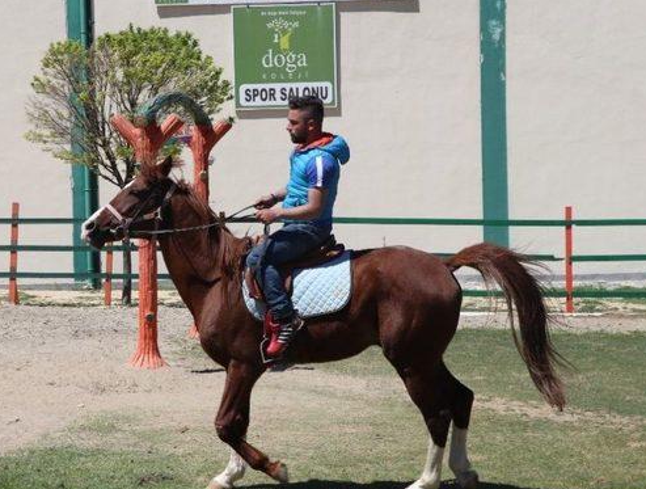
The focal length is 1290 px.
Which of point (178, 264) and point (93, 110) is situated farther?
point (93, 110)

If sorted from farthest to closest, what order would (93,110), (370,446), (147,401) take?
(93,110) > (147,401) > (370,446)

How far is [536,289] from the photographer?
862cm

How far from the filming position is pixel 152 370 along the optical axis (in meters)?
13.6

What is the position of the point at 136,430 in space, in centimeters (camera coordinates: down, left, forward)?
(151, 151, 1046)

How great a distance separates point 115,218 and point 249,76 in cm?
1534

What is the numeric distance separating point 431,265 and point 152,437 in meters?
3.05

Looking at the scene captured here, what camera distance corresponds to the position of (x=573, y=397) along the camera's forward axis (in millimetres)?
12410

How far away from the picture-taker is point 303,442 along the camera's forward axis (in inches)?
397

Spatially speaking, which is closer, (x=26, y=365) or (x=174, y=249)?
(x=174, y=249)

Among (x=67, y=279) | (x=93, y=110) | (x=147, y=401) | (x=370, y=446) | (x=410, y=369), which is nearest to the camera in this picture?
(x=410, y=369)

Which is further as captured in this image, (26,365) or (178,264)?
(26,365)

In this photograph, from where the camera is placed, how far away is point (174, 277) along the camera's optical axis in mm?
8841

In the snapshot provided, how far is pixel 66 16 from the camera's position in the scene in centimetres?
2378

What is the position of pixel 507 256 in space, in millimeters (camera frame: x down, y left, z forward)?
(79, -1233, 8655)

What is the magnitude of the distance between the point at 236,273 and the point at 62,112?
14147 mm

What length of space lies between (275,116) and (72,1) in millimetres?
4304

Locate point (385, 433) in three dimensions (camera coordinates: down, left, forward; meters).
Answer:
(1.54, -0.51, 10.58)

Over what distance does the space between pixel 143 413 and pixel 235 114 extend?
13.2 meters

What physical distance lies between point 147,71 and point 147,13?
16.1 feet

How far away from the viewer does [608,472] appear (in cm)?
912

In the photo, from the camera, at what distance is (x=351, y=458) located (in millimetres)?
9574

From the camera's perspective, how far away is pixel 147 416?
11113 mm
